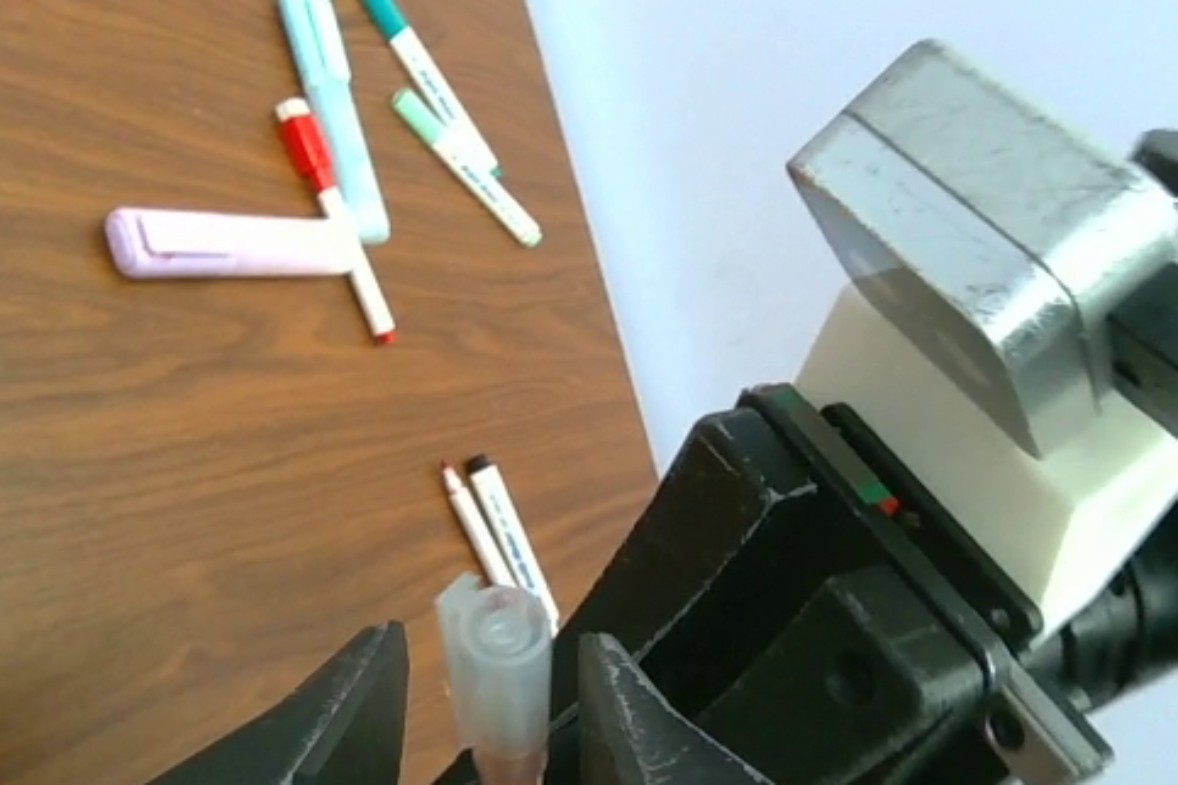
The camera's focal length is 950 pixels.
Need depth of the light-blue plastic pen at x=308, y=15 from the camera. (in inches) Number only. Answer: 16.8
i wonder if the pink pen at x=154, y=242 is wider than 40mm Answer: No.
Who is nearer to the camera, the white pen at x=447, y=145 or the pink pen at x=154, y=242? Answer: pink pen
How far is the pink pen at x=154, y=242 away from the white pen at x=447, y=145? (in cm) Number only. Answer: 23.3
